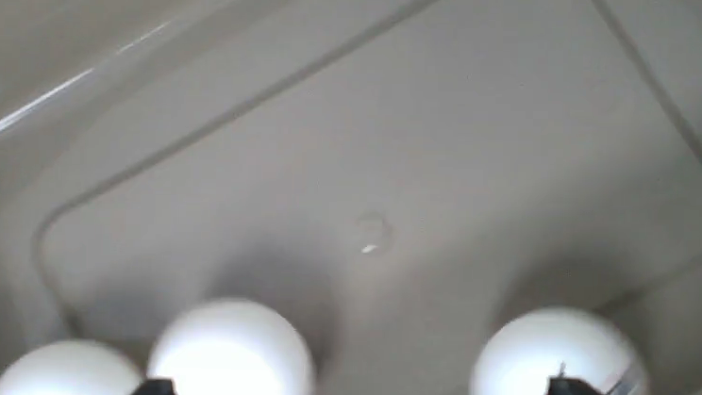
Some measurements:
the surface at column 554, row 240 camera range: 23.2cm.
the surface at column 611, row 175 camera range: 23.3cm.
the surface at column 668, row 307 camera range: 22.7cm.
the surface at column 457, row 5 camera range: 24.3cm.
